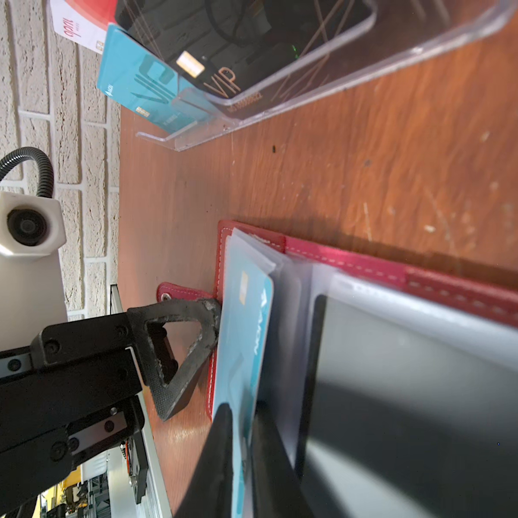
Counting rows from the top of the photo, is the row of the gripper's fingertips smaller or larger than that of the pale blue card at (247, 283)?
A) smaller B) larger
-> B
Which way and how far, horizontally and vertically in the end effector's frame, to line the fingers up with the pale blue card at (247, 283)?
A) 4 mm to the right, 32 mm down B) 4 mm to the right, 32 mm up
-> B
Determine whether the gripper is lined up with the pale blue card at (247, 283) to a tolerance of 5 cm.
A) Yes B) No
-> A
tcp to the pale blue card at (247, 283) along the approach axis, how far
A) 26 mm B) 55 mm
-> A
